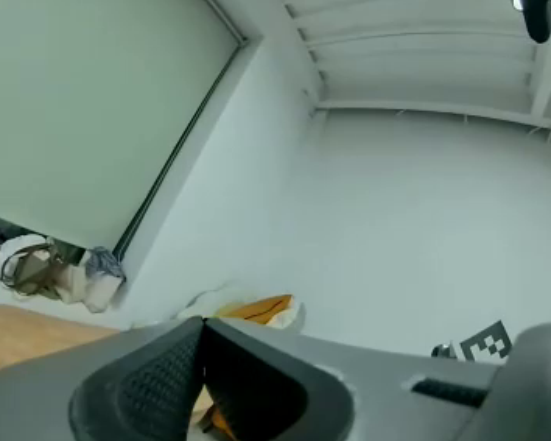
Operator: Depth reading at the point at <171, 165>?
Robot: about 137.5 centimetres
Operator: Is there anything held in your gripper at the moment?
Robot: Nothing that can be seen
Operator: The point at <375, 27> vs the point at <3, 111>, which is nearer the lens?
Robot: the point at <3, 111>
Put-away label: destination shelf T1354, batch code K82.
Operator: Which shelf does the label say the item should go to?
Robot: The label says it should go to shelf T1354.
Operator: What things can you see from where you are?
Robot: Gripper, white walls, ceiling, pale blind, piled fabric or bags, orange item, black-and-white marker
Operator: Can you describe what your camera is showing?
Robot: A tilted view of a white-walled room from above a dark gripper, with a pale blind, a pile of fabric or bags on the left, something orange behind the gripper and a black-and-white marker on the right.
Operator: Camera distance of the spot at <0, 337>?
Robot: about 34.2 centimetres
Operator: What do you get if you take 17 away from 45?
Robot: 28
